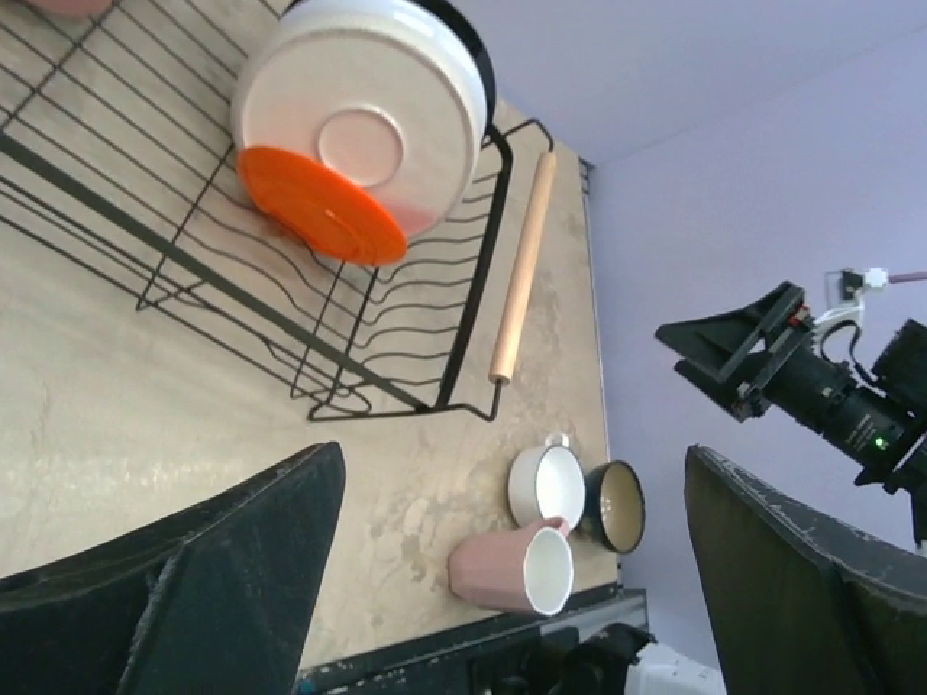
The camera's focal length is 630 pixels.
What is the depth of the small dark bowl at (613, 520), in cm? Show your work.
True size ≈ 12.1 cm
Edges: (609, 549), (620, 460)
Apparent size = √((620 - 609)² + (549 - 460)²) = 90 px
Depth = focal length · true size / apparent size = 630 · 12.1 / 90 = 84.7 cm
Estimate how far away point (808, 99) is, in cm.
93.6
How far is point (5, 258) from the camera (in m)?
0.400
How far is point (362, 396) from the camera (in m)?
0.608
